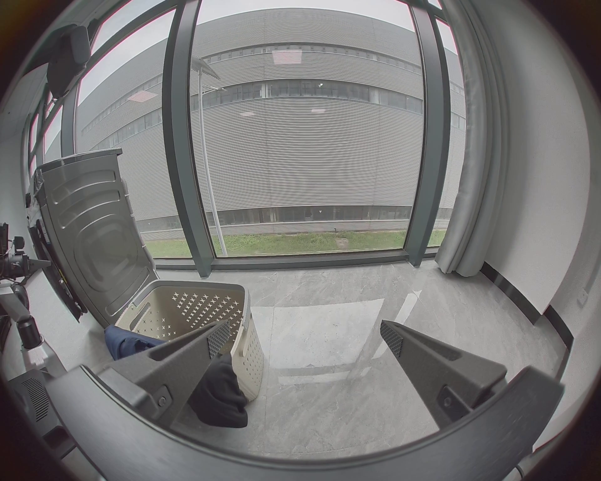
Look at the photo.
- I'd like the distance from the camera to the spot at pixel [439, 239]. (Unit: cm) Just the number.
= 108.5
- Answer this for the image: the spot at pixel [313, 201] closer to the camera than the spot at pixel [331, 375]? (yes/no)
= No.
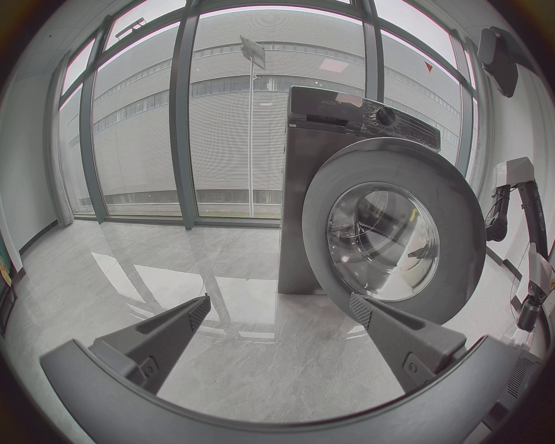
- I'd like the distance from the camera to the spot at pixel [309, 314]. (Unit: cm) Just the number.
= 61.6
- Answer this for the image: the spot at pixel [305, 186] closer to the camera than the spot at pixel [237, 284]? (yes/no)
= Yes.
